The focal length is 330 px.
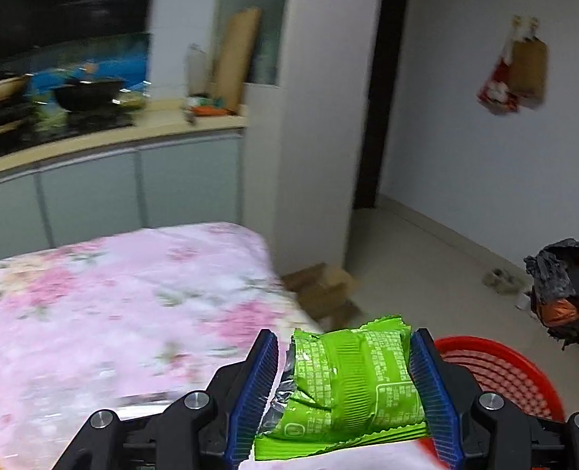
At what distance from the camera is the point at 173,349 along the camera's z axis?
0.31 m

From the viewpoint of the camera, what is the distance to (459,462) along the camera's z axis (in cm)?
5.1

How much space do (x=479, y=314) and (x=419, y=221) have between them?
39.29 inches

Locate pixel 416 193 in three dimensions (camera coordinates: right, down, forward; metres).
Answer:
(0.901, -0.312, 2.260)

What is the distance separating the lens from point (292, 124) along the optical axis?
95.1 cm

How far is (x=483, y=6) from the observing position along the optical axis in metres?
1.40

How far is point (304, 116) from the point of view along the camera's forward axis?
956 millimetres

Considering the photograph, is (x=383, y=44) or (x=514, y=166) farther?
(x=383, y=44)

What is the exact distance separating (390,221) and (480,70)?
1234mm

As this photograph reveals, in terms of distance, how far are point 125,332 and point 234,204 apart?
980mm

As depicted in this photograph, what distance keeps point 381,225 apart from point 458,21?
151.7 cm

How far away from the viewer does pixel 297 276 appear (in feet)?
3.96

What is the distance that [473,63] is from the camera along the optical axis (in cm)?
159.9

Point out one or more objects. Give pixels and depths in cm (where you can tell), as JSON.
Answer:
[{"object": "black bag", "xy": [564, 287], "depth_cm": 14.9}, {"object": "crumpled green snack wrapper", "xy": [349, 391], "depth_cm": 9.6}, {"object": "red mesh basket", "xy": [507, 373]}, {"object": "pink flowered cloth", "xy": [71, 308], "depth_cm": 34.4}]

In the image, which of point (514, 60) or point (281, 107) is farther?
point (514, 60)

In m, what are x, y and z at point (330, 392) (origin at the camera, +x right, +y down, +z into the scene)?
(0.012, 0.050, 0.096)

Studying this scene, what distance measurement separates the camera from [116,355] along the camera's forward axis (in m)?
0.29

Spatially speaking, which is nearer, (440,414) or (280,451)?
(440,414)
